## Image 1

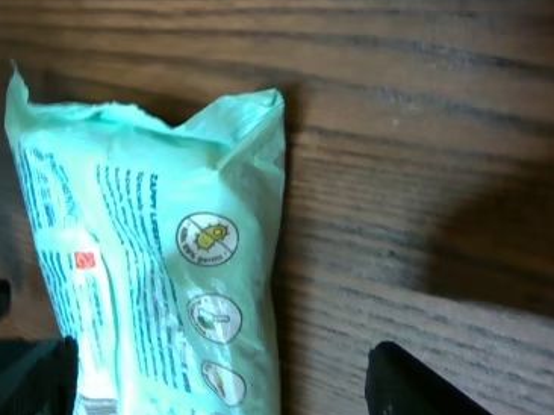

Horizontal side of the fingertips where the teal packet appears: left
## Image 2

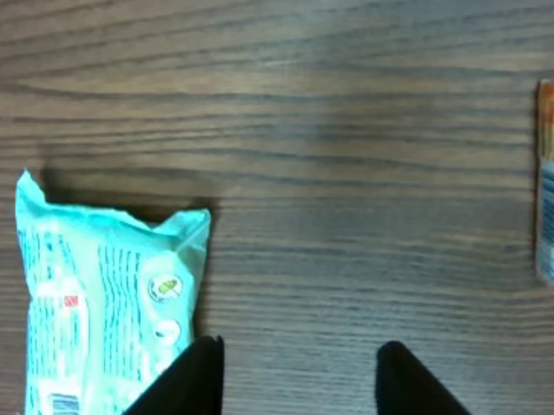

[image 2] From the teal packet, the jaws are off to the right as seen in the photo.
